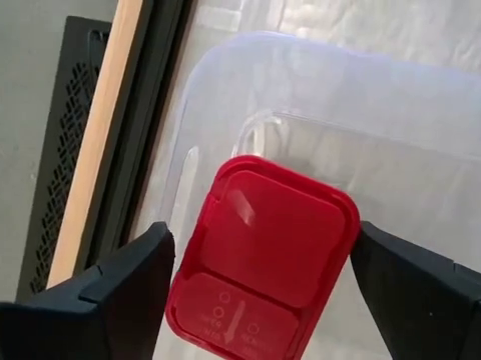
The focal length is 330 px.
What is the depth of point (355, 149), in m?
0.165
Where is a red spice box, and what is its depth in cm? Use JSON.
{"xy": [258, 262], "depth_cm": 9.2}
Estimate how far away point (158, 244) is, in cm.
8.7
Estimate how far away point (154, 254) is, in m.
0.085
